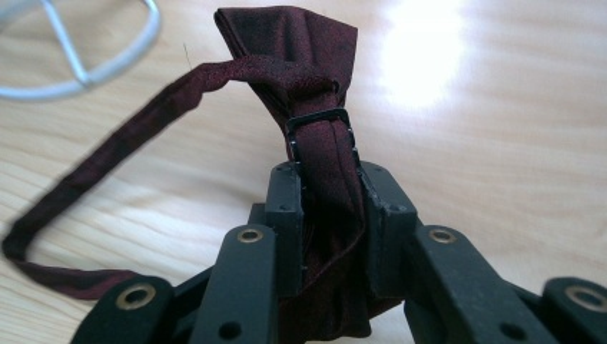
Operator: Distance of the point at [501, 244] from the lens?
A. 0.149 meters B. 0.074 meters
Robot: A
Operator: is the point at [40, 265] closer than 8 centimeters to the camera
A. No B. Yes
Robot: A
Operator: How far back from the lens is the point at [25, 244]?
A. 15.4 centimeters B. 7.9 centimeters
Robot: A
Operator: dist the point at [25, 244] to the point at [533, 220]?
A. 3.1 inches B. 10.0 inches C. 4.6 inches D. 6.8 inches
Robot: B
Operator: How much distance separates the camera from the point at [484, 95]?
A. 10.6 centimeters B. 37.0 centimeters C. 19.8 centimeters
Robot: C
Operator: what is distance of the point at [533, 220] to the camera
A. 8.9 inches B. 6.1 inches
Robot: B
